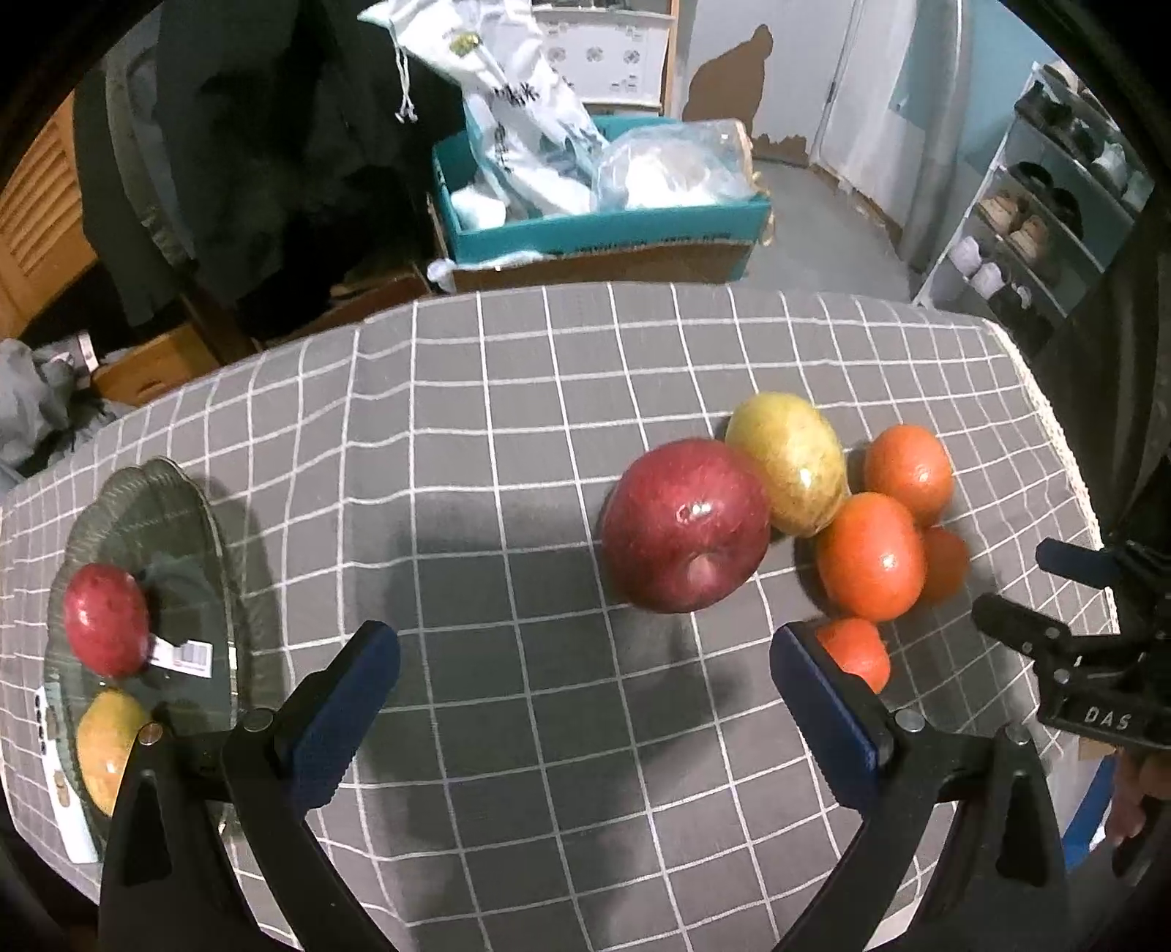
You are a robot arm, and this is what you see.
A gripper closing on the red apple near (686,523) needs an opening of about 7 cm.
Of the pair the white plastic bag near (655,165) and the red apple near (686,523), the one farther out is the white plastic bag.
